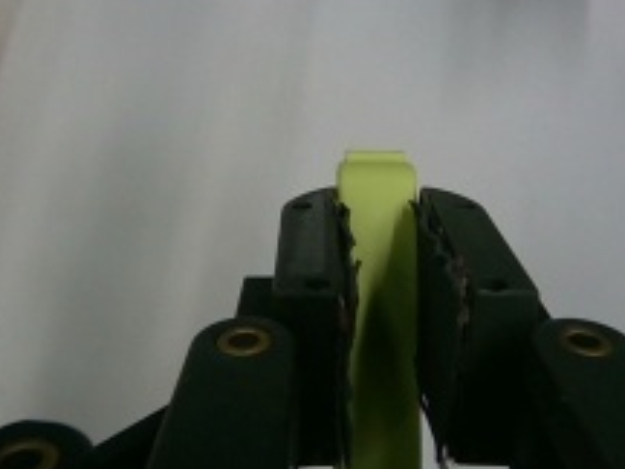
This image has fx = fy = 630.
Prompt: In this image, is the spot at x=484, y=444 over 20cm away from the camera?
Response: Nope.

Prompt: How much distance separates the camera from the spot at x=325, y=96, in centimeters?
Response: ~28.7cm.

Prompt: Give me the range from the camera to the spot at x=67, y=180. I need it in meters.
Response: ~0.277m.

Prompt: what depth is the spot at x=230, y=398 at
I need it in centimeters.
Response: ~6.2cm.

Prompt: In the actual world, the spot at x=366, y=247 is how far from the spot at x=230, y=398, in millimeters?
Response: ~37mm.

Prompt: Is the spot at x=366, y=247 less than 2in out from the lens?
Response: Nope.

